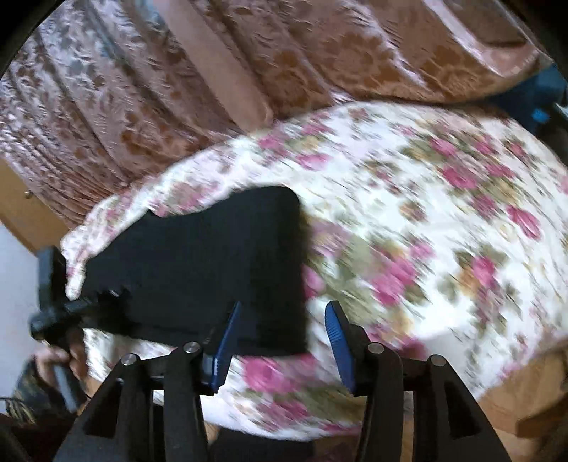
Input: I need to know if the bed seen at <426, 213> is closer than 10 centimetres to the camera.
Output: no
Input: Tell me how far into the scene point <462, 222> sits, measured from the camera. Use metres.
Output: 0.20 metres
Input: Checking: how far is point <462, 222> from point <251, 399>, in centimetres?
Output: 31 centimetres
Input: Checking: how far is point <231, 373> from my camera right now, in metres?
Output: 0.19 metres
